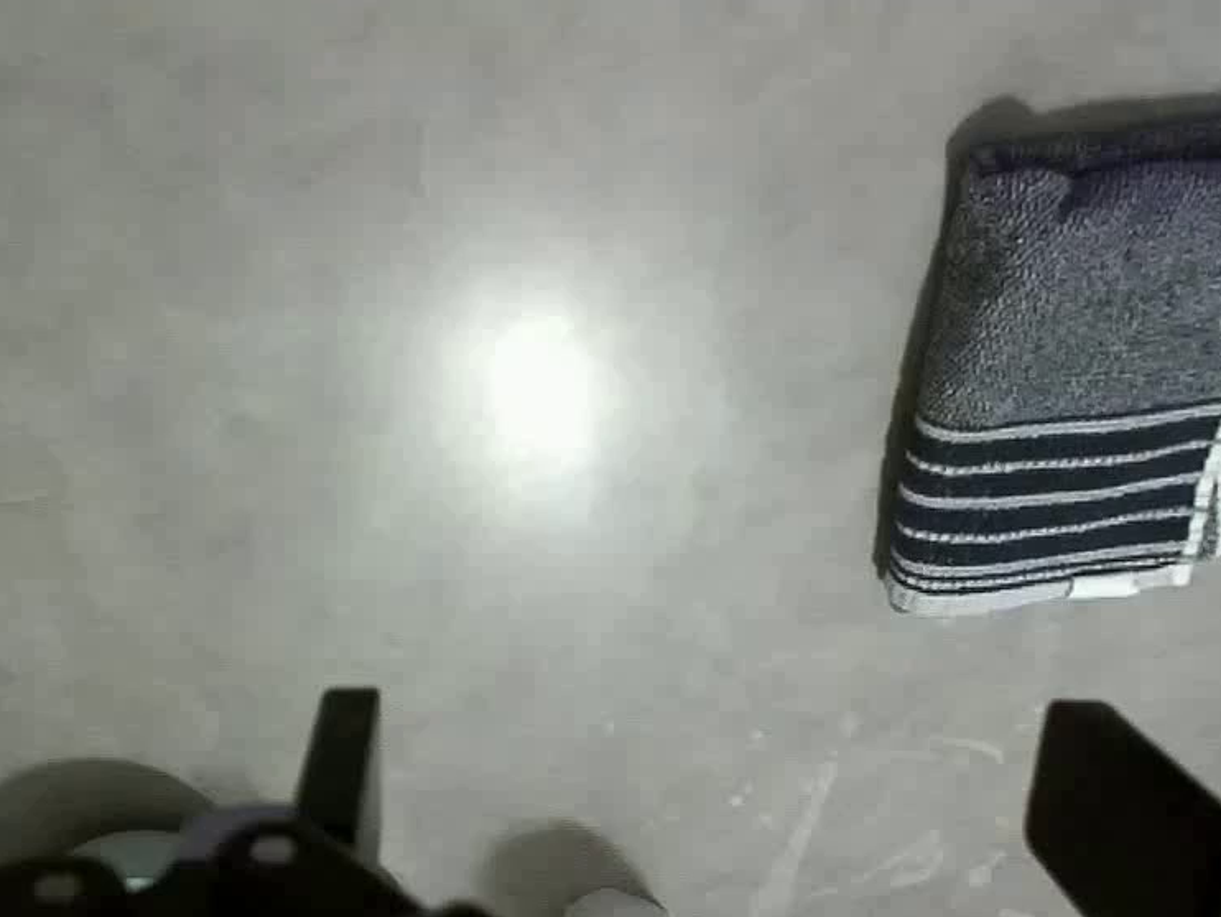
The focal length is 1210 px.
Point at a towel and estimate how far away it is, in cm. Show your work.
Position in the image: (1086, 315)
Endpoints: (1091, 599), (1199, 94)
Apparent size = sqrt((1199 - 1091)^2 + (599 - 94)^2) = 516 px
Actual size ≈ 25.6 cm
Distance from the camera = focal length * actual size / apparent size = 1210 * 25.6 / 516 = 60.0 cm
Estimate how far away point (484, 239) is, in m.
0.548
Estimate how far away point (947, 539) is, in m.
0.623
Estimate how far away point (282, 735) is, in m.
0.702
